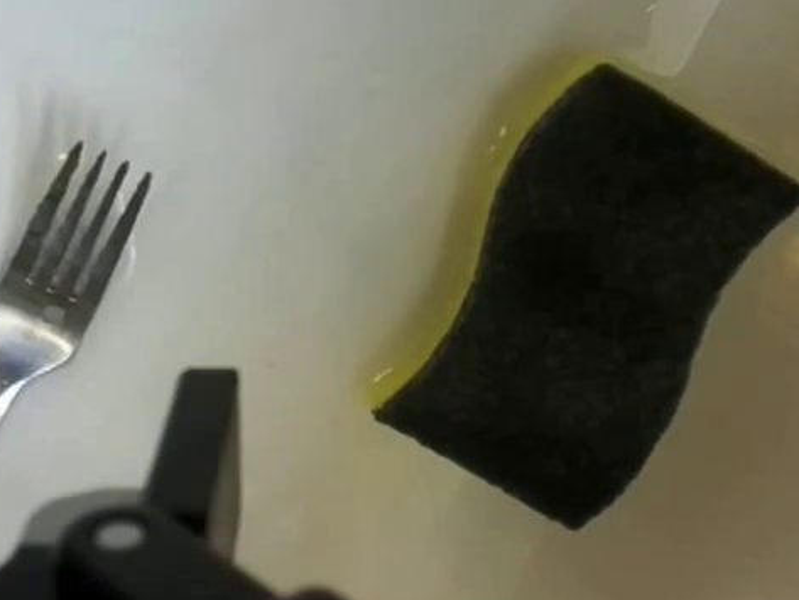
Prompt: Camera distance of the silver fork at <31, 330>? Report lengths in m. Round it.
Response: I'd say 0.34 m.

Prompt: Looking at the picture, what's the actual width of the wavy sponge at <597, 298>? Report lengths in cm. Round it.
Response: Approximately 7 cm.

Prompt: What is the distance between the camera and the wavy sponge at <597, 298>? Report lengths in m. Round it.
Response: 0.34 m from the camera.

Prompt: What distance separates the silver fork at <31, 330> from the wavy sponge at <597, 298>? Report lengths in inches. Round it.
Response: Approximately 6 in.

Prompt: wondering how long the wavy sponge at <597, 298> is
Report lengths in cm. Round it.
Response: I make the wavy sponge at <597, 298> about 11 cm.

